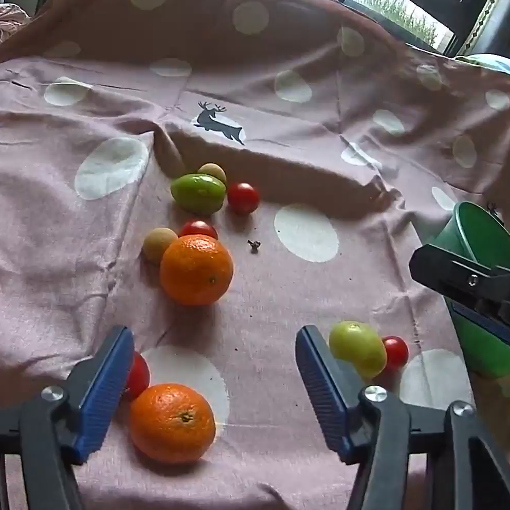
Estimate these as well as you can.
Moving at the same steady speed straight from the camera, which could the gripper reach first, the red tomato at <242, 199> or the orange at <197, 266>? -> the orange
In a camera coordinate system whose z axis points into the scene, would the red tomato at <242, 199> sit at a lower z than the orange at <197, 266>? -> no
